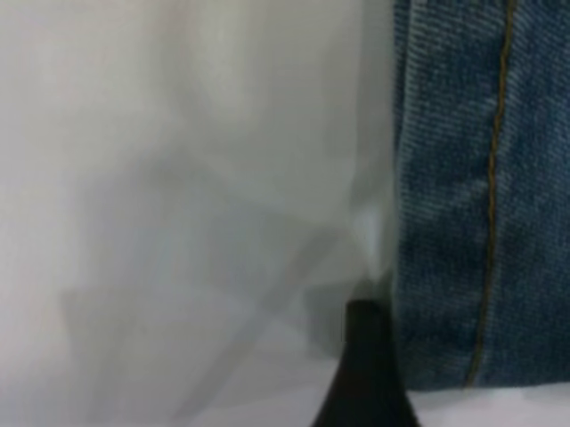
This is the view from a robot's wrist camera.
Find the distance between the spot at (482,221) and the camera. Give it in meters.
0.112

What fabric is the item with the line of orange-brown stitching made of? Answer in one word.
Denim

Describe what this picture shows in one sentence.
A piece of blue denim with a stitched seam lies at the right of a pale, shiny surface, with a dark gripper finger at the bottom edge.

how far between the surface at (346,410) and the spot at (482,221)
Give it in meters.
0.051

Which is closer to where the photo was taken from, the surface at (371,404) or the surface at (433,203)?
surface at (371,404)

Need depth of the surface at (497,332) from the camera. Give it in meters.
0.116

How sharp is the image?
Slightly blurry and soft

